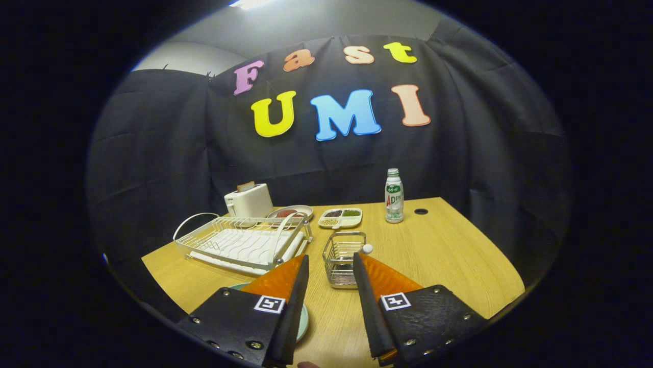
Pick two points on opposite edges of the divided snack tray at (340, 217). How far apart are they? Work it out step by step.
Real span ~ 16.0 cm
Opposite edges: (318, 219), (362, 217)
Span in the image = sqrt((362 - 318)**2 + (219 - 217)**2) = 44 px
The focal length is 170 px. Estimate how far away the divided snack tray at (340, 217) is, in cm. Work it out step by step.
Distance from the camera = focal length * real span / span in the image = 170 * 16.0 / 44 = 61.8 cm
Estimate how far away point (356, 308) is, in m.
0.201
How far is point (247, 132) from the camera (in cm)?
87.3
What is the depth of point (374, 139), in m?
0.783
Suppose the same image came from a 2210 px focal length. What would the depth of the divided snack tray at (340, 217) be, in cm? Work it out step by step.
Distance from the camera = focal length * real span / span in the image = 2210 * 16.0 / 44 = 803.6 cm
